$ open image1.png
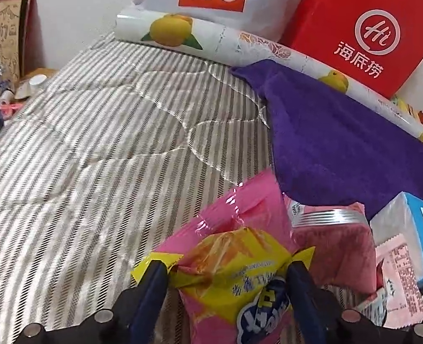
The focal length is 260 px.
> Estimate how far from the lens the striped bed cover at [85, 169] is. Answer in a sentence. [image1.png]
The estimated depth of the striped bed cover at [85, 169] from the camera is 0.181 meters.
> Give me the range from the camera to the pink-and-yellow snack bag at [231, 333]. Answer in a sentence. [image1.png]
The range from the camera to the pink-and-yellow snack bag at [231, 333] is 0.094 meters.
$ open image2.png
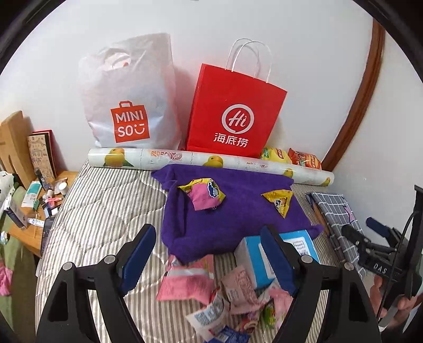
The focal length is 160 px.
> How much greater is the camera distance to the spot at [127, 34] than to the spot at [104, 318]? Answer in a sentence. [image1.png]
From the viewpoint, the spot at [127, 34] is farther than the spot at [104, 318] by approximately 0.242 meters.
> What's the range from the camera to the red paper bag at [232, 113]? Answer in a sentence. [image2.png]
The red paper bag at [232, 113] appears at a camera distance of 0.374 meters.
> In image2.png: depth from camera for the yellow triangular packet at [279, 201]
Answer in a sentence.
The depth of the yellow triangular packet at [279, 201] is 0.374 meters.
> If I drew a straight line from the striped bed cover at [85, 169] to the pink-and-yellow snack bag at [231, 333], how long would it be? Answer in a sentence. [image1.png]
The striped bed cover at [85, 169] and the pink-and-yellow snack bag at [231, 333] are 0.154 meters apart.
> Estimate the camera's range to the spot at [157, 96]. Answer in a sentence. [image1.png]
The z-distance from the camera to the spot at [157, 96] is 0.264 meters.
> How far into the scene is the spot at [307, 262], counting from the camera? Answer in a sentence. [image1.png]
The spot at [307, 262] lies at roughly 0.117 meters from the camera.
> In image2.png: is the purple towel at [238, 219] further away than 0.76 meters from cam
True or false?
False.
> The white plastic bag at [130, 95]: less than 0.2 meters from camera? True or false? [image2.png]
False.
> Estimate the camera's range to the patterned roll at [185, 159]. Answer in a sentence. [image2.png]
The patterned roll at [185, 159] sits 0.384 meters from the camera.
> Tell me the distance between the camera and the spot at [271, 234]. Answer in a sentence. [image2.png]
The spot at [271, 234] is at a depth of 0.096 meters.
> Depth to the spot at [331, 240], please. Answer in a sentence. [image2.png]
From where the picture was taken, the spot at [331, 240] is about 0.347 meters away.
